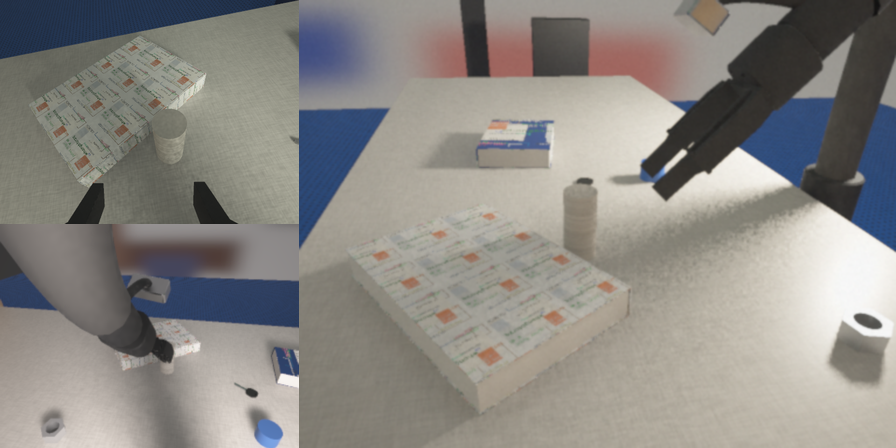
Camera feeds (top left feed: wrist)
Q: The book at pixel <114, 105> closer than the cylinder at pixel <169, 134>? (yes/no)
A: no
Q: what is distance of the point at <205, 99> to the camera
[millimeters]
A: 301 millimeters
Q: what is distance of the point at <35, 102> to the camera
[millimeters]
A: 290 millimeters
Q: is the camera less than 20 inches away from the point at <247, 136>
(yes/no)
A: yes
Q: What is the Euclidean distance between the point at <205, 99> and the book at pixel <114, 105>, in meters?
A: 0.152 meters
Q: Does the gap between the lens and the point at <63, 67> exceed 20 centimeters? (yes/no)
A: yes
